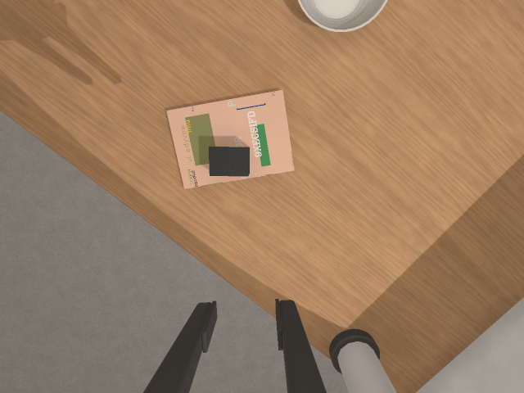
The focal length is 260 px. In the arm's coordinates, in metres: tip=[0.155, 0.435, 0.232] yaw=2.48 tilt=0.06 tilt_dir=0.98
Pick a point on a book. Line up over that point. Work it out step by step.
Book: pixel (232, 128)
Going straight down, the gripper lands at: (257, 188)
Gap right in the image ~ -0.037 m
Gap up in the image ~ 0.099 m
Image right, in the arm's axes = (cos(yaw), sin(yaw)) = (cos(2.48), sin(2.48)) = (-0.789, 0.614)
Image up, in the arm's axes = (-sin(yaw), cos(yaw)) = (-0.614, -0.789)
Move = gap right * image right + gap up * image up = -0.037 * (-0.789, 0.614) + 0.099 * (-0.614, -0.789) = (-0.032, -0.101) m
Target = tip + move = (0.155, 0.435) + (-0.032, -0.101) = (0.123, 0.334) m
Distance to move = sqrt((-0.032)**2 + (-0.101)**2) = 0.106 m
Lined up before the move (within 0.02 m)? 0.106 >= 0.02, so no
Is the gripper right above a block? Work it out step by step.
Block: pixel (229, 160)
Going straight down, the gripper lands at: (257, 188)
Gap right in the image ~ -0.039 m
Gap up in the image ~ 0.050 m
Image right, in the arm's axes = (cos(yaw), sin(yaw)) = (cos(2.48), sin(2.48)) = (-0.789, 0.614)
Image up, in the arm's axes = (-sin(yaw), cos(yaw)) = (-0.614, -0.789)
Move = gap right * image right + gap up * image up = -0.039 * (-0.789, 0.614) + 0.050 * (-0.614, -0.789) = (0.000, -0.063) m
Target = tip + move = (0.155, 0.435) + (0.000, -0.063) = (0.155, 0.372) m
Distance to move = sqrt(0.000**2 + (-0.063)**2) = 0.063 m
Lined up (within 0.02 m)? 0.063 >= 0.02, so no
